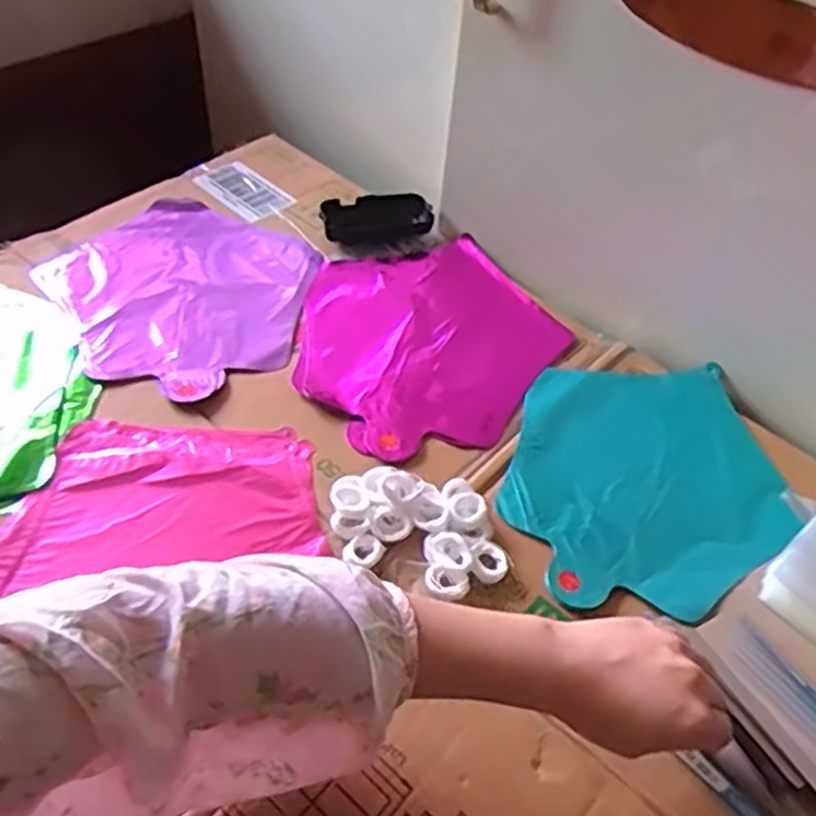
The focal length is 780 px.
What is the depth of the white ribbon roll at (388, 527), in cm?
54.6
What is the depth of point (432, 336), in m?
0.69
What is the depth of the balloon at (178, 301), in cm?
70.7
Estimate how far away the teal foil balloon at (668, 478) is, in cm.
60.4
